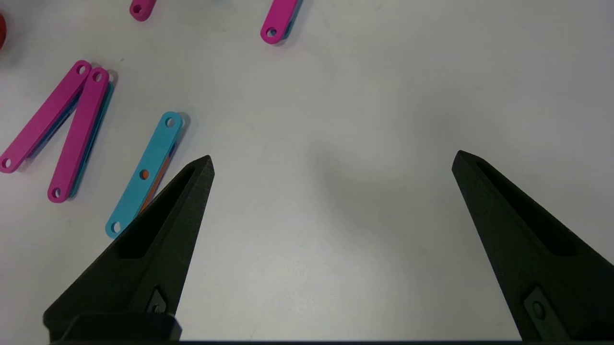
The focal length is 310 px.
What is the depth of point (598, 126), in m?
0.23
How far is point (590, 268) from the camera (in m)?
0.07
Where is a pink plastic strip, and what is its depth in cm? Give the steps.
Location: (97, 83)
Edge pixels: (55, 202), (102, 68)
Size in the image = √((102 − 55)² + (202 − 68)²) = 142 px
Real size ≈ 12.8 cm
Distance = focal length × real size / size in the image = 310 × 12.8 / 142 = 27.9 cm
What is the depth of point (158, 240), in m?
0.08
